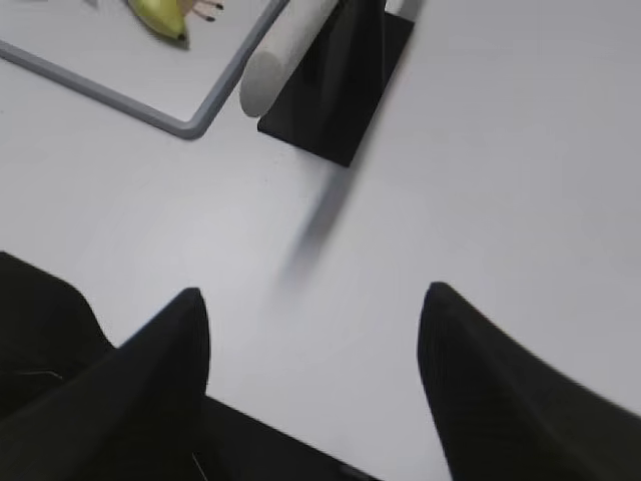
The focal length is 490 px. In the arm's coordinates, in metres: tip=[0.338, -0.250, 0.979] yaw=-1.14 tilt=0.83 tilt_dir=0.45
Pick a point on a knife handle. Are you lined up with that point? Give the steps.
Knife handle: at (285, 45)
Going straight down, the gripper lands at: (320, 390)
Offset right in the image ≈ -0.012 m
Offset up in the image ≈ 0.137 m
Image right, in the arm's axes = (cos(yaw), sin(yaw)) = (cos(-1.14), sin(-1.14)) = (0.418, -0.909)
Image up, in the arm's axes = (-sin(yaw), cos(yaw)) = (0.909, 0.418)
Move = offset right × image right + offset up × image up = -0.012 × (0.418, -0.909) + 0.137 × (0.909, 0.418) = (0.120, 0.068) m
Goal = tip + move = (0.338, -0.250) + (0.120, 0.068) = (0.458, -0.182) m
Length of the move = √(0.120² + 0.068²) = 0.138 m
Lined up (within 0.02 m)? 0.138 ≥ 0.02, so no
